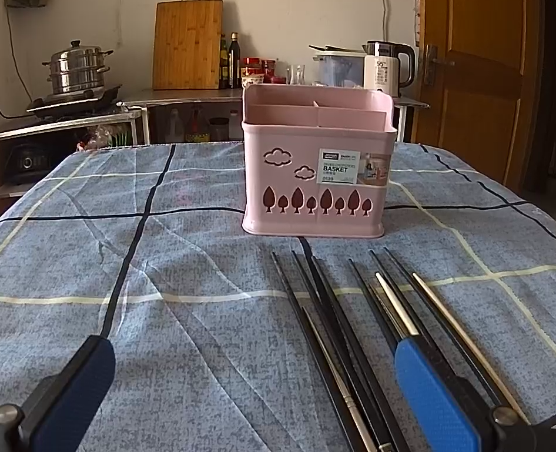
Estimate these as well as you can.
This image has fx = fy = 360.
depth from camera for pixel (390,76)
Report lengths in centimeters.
Depth: 125.2cm.
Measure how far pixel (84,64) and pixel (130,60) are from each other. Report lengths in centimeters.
Best guess: 33.5cm.
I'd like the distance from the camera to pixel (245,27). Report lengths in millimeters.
Around 1489mm.
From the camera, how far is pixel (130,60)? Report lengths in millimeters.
1465mm.
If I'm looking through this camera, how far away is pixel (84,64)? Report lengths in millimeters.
Maybe 1167mm.
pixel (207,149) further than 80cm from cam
nope
